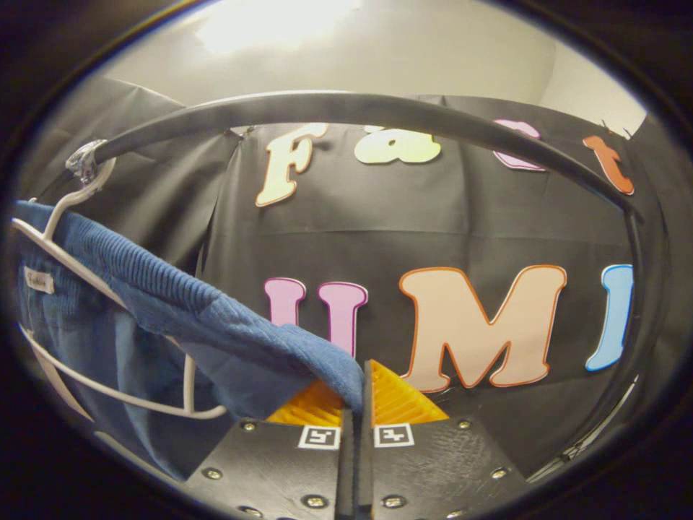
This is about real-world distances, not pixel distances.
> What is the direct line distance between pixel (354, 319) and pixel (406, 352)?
Around 12.9 cm
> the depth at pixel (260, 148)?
Around 82.7 cm
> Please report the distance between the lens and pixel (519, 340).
Around 31.5 cm
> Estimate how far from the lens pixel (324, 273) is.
Around 51.1 cm
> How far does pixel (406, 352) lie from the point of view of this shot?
Around 39.6 cm
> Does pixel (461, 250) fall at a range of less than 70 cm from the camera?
Yes
